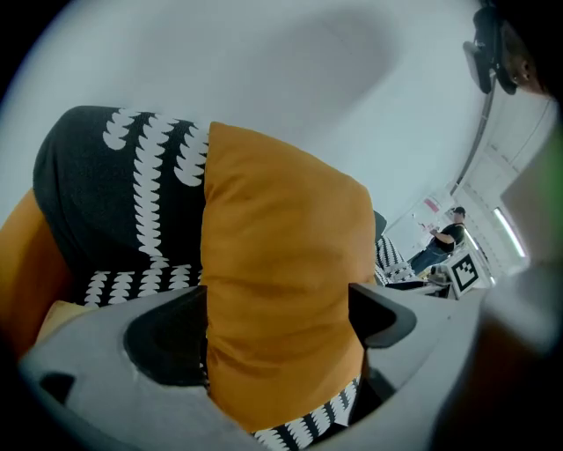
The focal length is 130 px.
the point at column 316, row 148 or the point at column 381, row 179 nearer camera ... The point at column 316, row 148.
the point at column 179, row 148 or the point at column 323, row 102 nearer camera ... The point at column 179, row 148.
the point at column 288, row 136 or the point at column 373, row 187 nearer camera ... The point at column 288, row 136.
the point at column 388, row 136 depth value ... 33.6cm.
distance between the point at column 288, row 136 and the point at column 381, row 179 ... 50.1cm.
